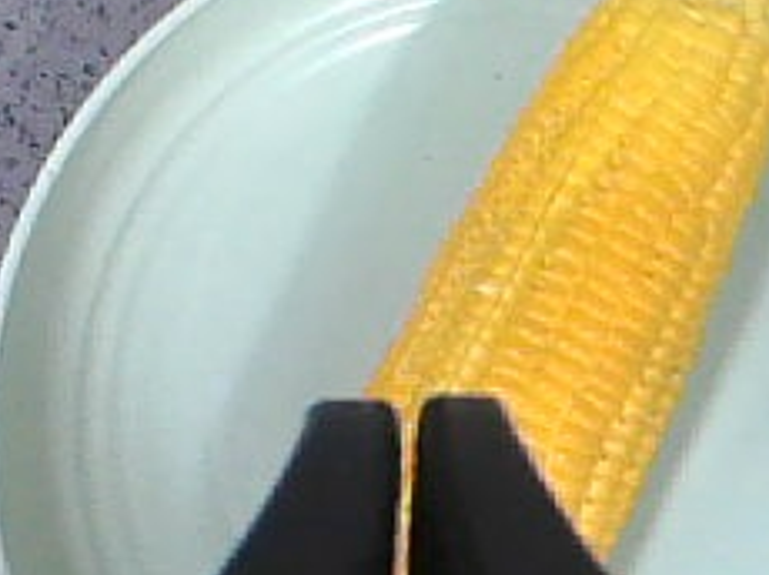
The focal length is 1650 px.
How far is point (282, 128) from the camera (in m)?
0.325
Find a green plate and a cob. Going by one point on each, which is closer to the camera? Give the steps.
Green plate: pixel (178, 325), depth ≈ 31.8 cm
Cob: pixel (630, 182), depth ≈ 28.0 cm
Compare the depths: 28.0 < 31.8
Answer: cob
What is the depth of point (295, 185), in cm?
32.4
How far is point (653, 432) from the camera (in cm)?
27.8
